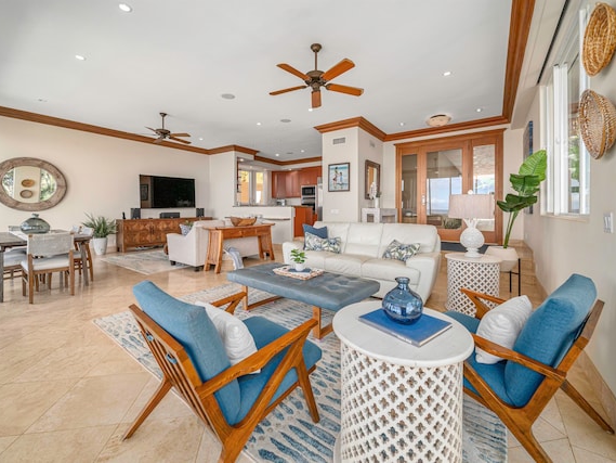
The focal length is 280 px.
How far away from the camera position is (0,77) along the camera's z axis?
4.04 meters

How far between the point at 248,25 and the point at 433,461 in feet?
11.7

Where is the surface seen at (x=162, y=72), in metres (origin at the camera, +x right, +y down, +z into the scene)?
(-1.95, -2.14, 3.83)

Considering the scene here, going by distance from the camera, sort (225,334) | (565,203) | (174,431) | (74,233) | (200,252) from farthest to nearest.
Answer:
(200,252), (74,233), (565,203), (174,431), (225,334)

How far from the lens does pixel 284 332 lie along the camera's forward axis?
5.23 feet

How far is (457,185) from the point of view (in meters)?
6.41

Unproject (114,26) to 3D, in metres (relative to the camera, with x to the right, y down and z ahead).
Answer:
(-1.97, -2.08, 2.89)

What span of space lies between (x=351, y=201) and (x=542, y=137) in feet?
11.1

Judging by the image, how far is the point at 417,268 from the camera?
3.02 meters

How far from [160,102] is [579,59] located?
553 centimetres

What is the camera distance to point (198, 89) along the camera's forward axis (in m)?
4.39

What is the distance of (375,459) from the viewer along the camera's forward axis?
1042mm

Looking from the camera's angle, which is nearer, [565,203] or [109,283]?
[565,203]

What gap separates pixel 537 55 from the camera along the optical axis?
3.17m

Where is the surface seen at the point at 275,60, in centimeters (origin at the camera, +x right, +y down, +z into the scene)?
(-40, -211, 350)

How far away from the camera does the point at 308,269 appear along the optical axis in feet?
9.76

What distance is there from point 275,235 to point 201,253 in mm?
3264

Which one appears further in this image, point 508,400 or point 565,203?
point 565,203

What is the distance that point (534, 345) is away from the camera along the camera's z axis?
3.60 feet

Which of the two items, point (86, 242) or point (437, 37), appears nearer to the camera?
point (437, 37)

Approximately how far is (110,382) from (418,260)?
2790 millimetres

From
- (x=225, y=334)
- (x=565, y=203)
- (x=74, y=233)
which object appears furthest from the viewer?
(x=74, y=233)

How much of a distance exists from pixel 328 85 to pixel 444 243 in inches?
185
